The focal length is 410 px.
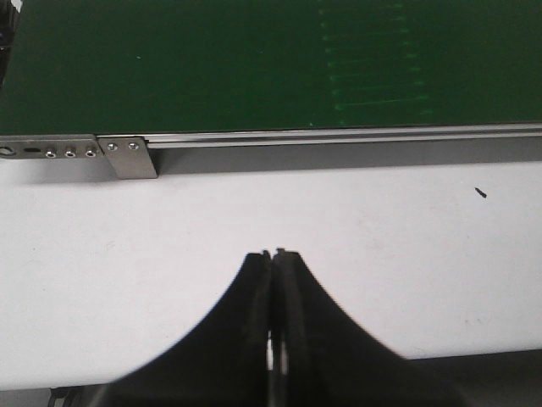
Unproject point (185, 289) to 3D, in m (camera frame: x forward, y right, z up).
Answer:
(0.337, -0.070, -0.085)

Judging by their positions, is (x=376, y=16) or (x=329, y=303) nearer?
(x=329, y=303)

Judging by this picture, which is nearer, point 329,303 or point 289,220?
point 329,303

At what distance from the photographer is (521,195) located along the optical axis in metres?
0.394

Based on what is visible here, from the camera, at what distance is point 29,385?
29.9 centimetres

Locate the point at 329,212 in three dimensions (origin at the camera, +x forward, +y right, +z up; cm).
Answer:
(37.5, 5.2, -2.5)

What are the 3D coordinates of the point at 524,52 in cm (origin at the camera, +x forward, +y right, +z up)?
(38.2, 23.1, 12.0)

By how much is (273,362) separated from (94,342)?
0.256m

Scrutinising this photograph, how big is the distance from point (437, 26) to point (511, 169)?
154mm

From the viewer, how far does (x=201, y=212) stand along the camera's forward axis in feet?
1.203

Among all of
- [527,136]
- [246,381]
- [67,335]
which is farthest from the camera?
[527,136]

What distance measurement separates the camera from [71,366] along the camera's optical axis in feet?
1.008

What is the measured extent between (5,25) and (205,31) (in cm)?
19.1

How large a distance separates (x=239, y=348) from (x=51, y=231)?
33.2cm

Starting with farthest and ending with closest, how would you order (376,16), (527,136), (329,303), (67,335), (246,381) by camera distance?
(376,16)
(527,136)
(67,335)
(329,303)
(246,381)

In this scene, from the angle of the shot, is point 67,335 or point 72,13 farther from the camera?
point 72,13

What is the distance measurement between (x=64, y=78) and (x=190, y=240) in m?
0.165

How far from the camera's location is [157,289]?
335 mm

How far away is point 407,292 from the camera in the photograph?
1.140 ft

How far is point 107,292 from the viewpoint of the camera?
33.2 centimetres

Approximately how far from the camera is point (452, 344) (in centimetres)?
33.2

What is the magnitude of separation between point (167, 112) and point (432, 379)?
300mm

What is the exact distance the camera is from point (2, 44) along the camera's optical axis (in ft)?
1.308
